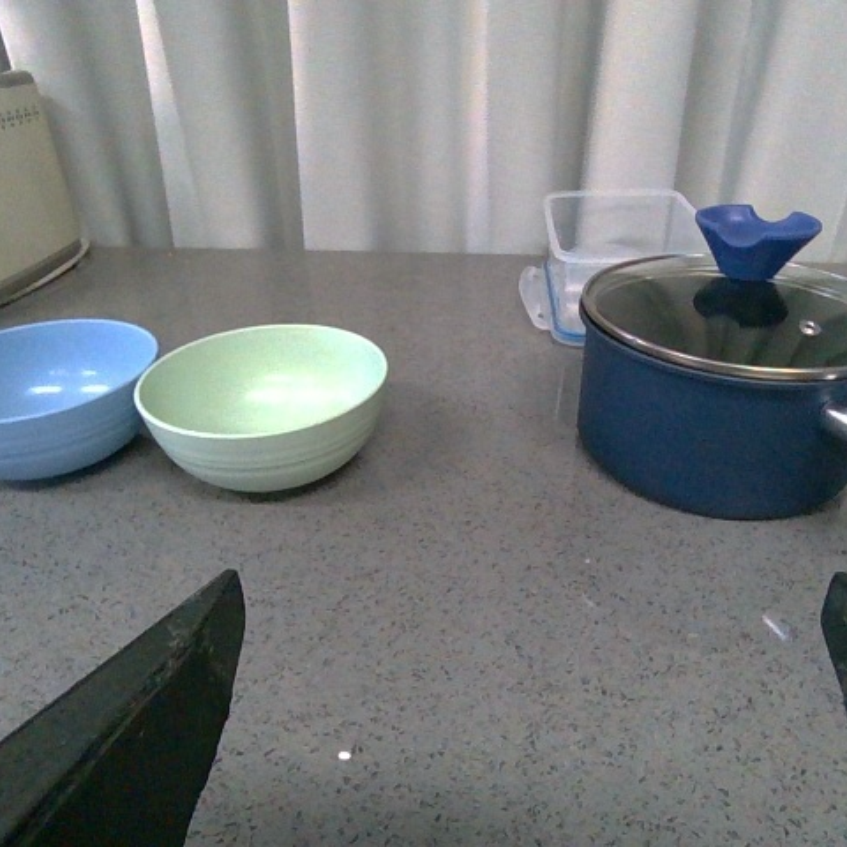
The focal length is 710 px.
<question>Measured against the green bowl at (x=253, y=406), does the blue bowl at (x=29, y=401) sit left or right in the frame?
a. right b. left</question>
<answer>b</answer>
<question>Hey, if I nudge the gripper 10cm forward, are the fingertips going to end up past the blue bowl at (x=29, y=401)?
a. No b. Yes</question>
<answer>a</answer>
<question>Does pushing the gripper 76cm ahead make its fingertips overshoot the green bowl at (x=253, y=406)?
a. Yes b. No</question>
<answer>a</answer>
